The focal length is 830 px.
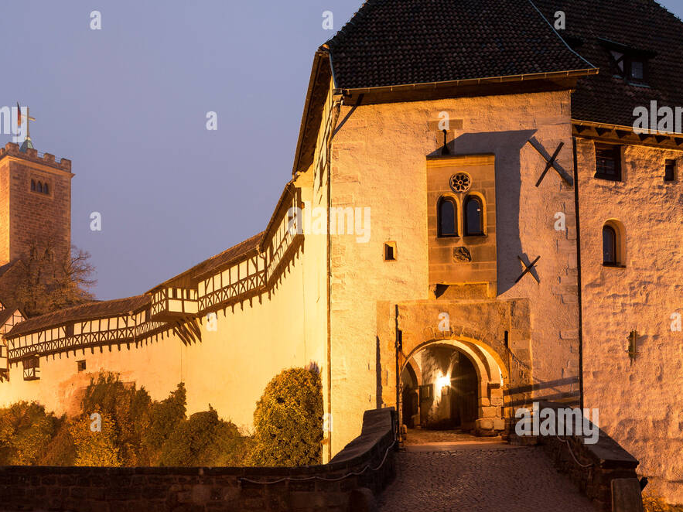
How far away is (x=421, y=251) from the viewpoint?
1494cm

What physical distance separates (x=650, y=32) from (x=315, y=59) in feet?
30.4

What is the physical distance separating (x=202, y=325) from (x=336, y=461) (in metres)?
20.3

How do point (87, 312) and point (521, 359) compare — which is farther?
point (87, 312)

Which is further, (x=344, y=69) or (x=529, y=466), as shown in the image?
(x=344, y=69)

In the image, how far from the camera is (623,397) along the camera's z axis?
16157 millimetres

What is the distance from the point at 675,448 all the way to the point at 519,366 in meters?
4.41

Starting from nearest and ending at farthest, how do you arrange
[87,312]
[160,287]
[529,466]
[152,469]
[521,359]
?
1. [152,469]
2. [529,466]
3. [521,359]
4. [160,287]
5. [87,312]

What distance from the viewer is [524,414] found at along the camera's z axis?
14.1 m

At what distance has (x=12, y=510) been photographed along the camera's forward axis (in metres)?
10.0

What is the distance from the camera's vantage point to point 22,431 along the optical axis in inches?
1581

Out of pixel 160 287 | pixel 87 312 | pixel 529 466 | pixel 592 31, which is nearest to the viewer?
pixel 529 466

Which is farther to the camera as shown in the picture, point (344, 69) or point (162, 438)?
point (162, 438)

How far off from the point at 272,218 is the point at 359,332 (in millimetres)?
9174

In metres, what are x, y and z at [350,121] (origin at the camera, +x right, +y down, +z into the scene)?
(0.17, -2.47, 15.21)

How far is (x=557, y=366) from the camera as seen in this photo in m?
14.8

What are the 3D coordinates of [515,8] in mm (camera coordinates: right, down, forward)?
(3501, -4990, 16773)

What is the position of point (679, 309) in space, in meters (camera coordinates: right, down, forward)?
(6.85, 1.09, 16.93)

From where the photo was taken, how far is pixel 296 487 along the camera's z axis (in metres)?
8.90

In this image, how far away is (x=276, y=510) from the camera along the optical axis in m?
8.87

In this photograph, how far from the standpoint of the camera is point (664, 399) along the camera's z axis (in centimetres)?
1656

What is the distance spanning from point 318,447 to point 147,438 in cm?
1625

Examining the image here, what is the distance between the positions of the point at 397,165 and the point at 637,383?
6447 millimetres
